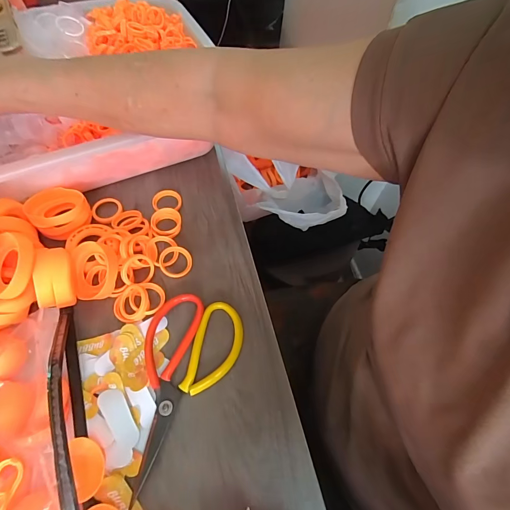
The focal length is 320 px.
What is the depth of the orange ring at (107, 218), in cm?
38.9
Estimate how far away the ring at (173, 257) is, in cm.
35.7
